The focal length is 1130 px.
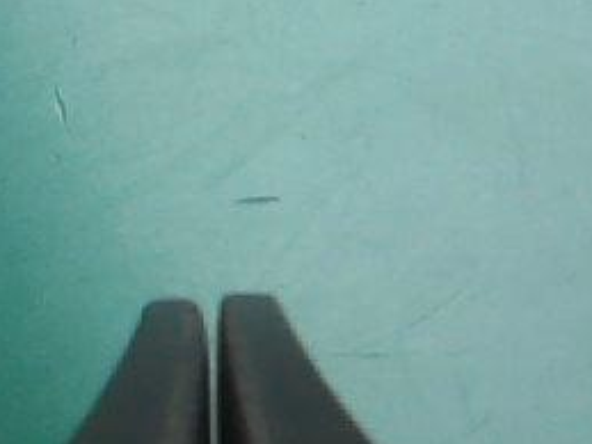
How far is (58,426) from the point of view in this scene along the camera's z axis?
24.3 cm

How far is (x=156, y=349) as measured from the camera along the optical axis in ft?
0.34

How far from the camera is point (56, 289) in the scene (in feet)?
0.82

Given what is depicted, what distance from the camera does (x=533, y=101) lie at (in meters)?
0.27

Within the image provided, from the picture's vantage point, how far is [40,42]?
0.867ft

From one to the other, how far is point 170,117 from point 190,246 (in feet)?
0.10

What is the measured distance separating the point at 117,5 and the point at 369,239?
8.2 centimetres

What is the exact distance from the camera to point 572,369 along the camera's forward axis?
251 millimetres

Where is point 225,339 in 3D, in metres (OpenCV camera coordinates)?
(-0.007, 0.011, 0.106)

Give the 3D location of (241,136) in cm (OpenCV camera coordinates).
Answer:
(-1.3, -2.0, 26.0)

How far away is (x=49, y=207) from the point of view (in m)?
0.26

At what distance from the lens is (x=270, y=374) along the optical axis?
9.9 cm

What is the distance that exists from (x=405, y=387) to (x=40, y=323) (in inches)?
3.14

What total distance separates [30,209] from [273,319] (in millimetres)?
154

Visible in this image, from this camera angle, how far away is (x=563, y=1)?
272 mm

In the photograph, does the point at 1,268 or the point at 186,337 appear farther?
the point at 1,268

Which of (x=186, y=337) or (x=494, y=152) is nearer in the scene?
(x=186, y=337)

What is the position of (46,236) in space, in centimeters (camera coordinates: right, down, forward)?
(-5.6, 0.4, 25.3)

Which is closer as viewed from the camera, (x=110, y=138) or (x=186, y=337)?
(x=186, y=337)

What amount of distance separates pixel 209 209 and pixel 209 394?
15.4 centimetres

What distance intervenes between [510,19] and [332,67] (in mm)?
44
